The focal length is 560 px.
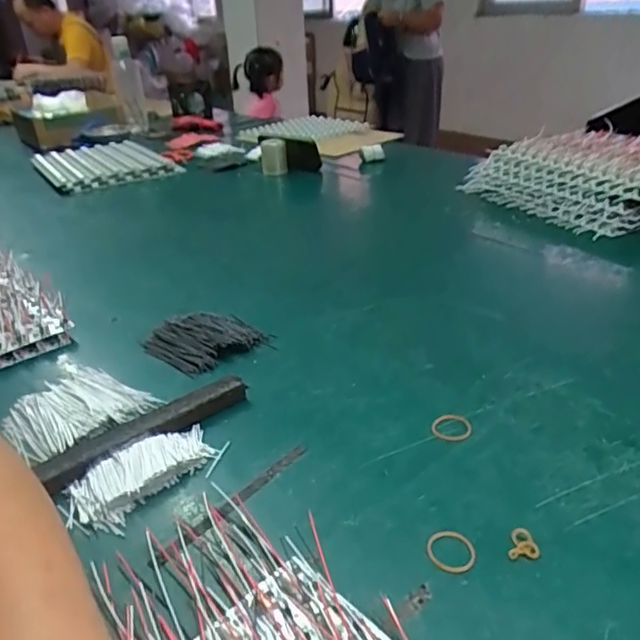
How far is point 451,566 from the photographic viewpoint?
0.350 metres

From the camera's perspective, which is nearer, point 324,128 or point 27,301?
point 27,301

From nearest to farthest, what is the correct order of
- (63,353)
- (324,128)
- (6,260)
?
1. (63,353)
2. (6,260)
3. (324,128)

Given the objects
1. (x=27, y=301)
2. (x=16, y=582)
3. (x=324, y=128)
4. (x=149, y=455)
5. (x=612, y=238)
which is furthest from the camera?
(x=324, y=128)

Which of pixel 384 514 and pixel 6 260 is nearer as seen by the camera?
pixel 384 514

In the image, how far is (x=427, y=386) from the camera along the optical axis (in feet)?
1.693

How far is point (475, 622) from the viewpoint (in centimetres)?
31.7

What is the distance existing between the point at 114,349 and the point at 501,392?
1.294ft

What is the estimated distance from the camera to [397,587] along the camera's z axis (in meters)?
0.339

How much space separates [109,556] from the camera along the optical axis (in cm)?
36.3

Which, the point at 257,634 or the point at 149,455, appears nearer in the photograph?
the point at 257,634

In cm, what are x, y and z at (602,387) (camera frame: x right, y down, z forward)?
(25.1, 6.0, 50.3)

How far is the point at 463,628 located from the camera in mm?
314

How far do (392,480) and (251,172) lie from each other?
96.0 cm

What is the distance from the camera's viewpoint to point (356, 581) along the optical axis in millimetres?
344

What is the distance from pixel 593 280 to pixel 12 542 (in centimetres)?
68.2

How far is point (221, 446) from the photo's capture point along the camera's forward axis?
0.458 metres

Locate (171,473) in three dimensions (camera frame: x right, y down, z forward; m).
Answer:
(-0.111, 0.114, 0.420)

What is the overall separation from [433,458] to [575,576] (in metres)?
0.125

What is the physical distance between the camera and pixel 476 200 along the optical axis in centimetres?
100.2

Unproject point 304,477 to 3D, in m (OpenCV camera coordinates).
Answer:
(-0.012, 0.117, 0.419)

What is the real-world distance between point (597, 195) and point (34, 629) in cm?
89.9

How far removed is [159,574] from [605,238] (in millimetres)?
762
